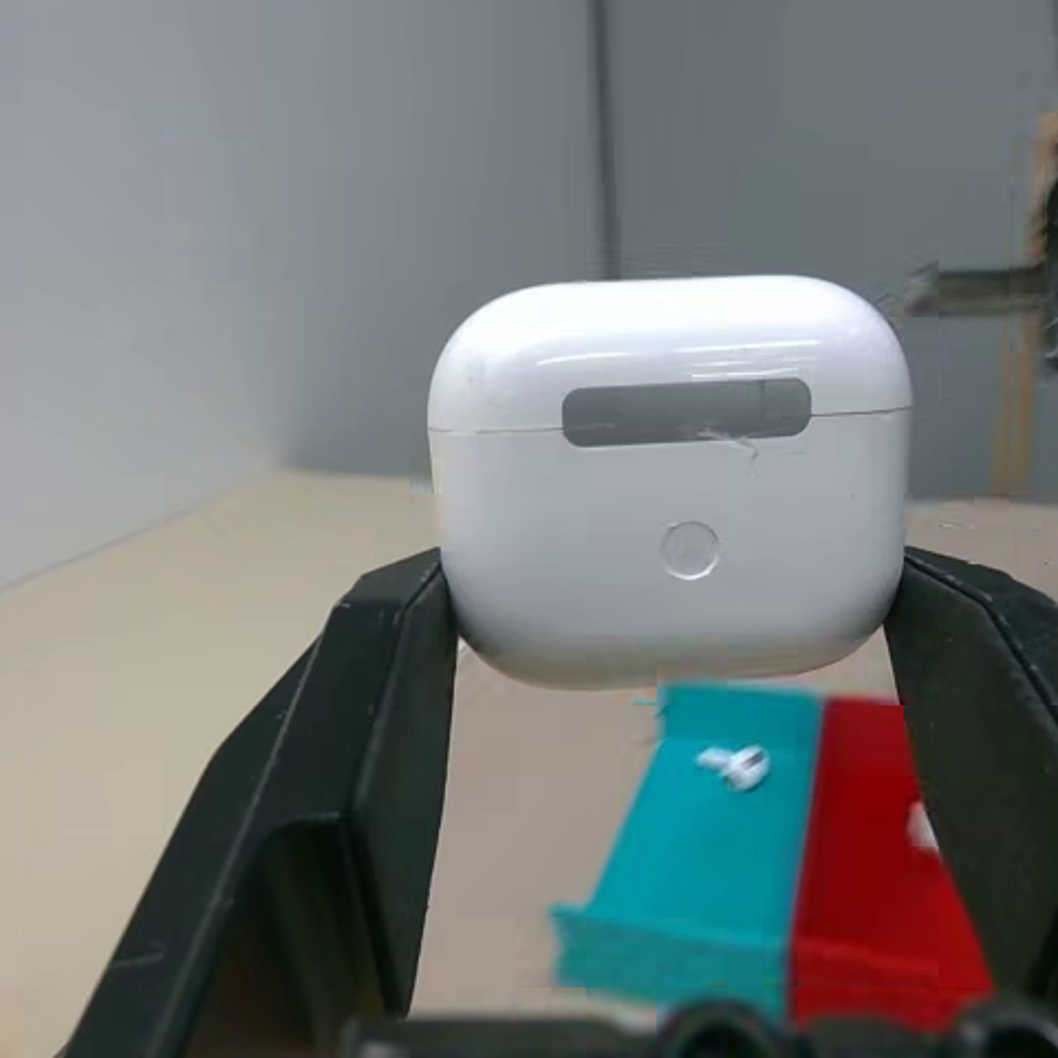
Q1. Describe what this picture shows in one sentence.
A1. A dark two-jawed gripper holds a glossy white earbud case above a pale surface, with a teal tray and a red tray below, each with a small white item in it.

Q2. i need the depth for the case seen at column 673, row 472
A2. about 3.4 in

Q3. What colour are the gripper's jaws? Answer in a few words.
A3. Black or very dark grey

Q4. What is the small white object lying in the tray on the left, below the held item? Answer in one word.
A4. Earbud

